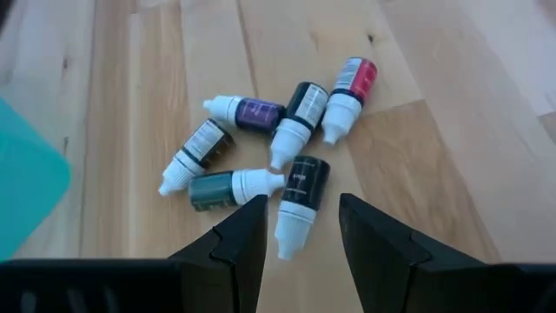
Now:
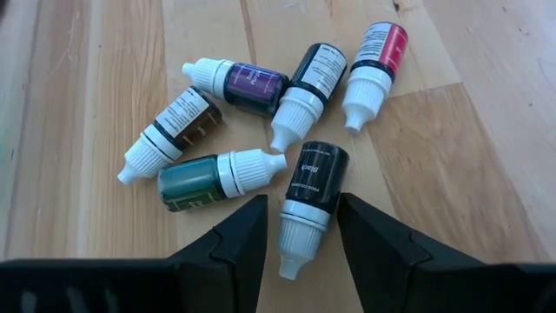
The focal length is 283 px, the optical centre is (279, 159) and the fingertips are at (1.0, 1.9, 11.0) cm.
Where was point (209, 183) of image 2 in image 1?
[225, 192]
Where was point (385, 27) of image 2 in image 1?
[357, 62]
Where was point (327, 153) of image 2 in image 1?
[313, 164]
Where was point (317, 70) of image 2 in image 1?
[305, 105]
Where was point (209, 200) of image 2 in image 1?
[224, 205]
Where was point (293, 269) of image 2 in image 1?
[288, 252]
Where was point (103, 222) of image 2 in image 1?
[148, 224]
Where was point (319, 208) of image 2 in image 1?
[307, 206]
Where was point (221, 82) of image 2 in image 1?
[233, 113]
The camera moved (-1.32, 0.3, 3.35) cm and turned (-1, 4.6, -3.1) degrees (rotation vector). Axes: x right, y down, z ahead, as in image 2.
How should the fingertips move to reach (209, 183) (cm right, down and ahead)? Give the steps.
In image 1: (225, 192)
Lens distortion: small
Without the rotation = (225, 192) rotated by (1, -4.6, 3.1) degrees = (200, 184)
Disparity in x = 200 - 209 = -9 px, too small to triangulate
Depth by eye ≈ 10.2 cm
Right of the camera = (x - centre x) · depth / focal length = (209 - 279) · 10.2 / 283 = -2.5 cm
Down from the camera = (y - centre y) · depth / focal length = (183 - 159) · 10.2 / 283 = 0.9 cm
From the fingertips = (right, down, depth) - fingertips = (-2.5, 0.9, 10.2) - (1.0, 1.9, 11.0) = (-3.5, -1.0, -0.8) cm
Would closing now pinch that exact spot? maybe
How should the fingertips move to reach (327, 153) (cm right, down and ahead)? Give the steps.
In image 1: (313, 164)
Lens distortion: small
Without the rotation = (313, 164) rotated by (1, -4.6, 3.1) degrees = (290, 160)
Disparity in x = 290 - 327 = -37 px
Pixels from centre = 290 - 279 = 11 px
Depth = (focal length · move right - pixels from centre · move ahead) / disparity = (283 · (-1.32) - 11 · 3.35) / (-37) = (-373.56 - 36.85) / (-37) = -410.41 / (-37) = 11.1 cm
Right of the camera = (x - centre x) · depth / focal length = (327 - 279) · 11.1 / 283 = 1.9 cm
Down from the camera = (y - centre y) · depth / focal length = (153 - 159) · 11.1 / 283 = -0.2 cm
From the fingertips = (right, down, depth) - fingertips = (1.9, -0.2, 11.1) - (1.0, 1.9, 11.0) = (0.9, -2.1, 0.1) cm
Would closing now pinch that exact spot? no
